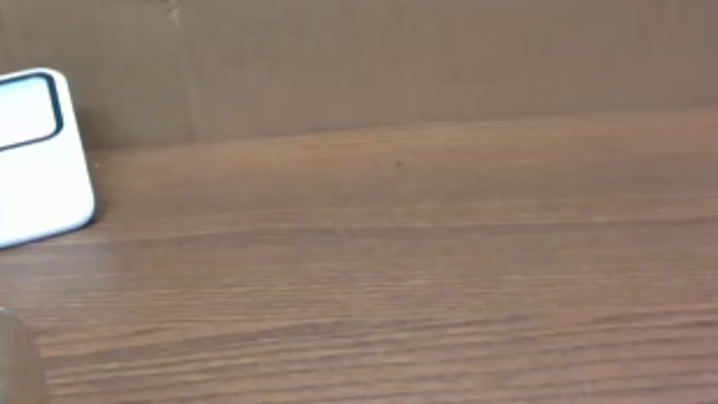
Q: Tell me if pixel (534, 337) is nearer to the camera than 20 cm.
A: No
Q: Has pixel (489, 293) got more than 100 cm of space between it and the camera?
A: No
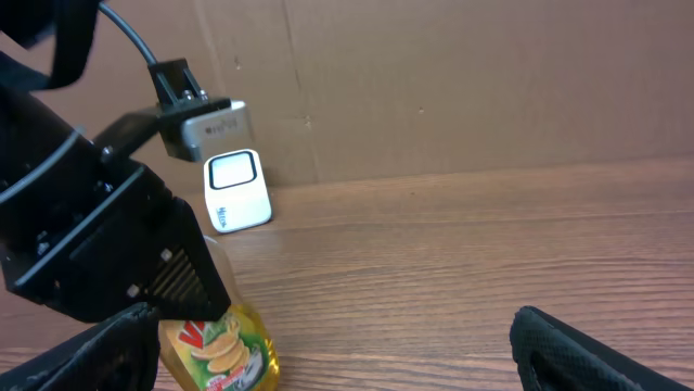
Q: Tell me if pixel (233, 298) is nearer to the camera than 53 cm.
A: Yes
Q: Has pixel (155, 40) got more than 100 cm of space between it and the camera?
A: No
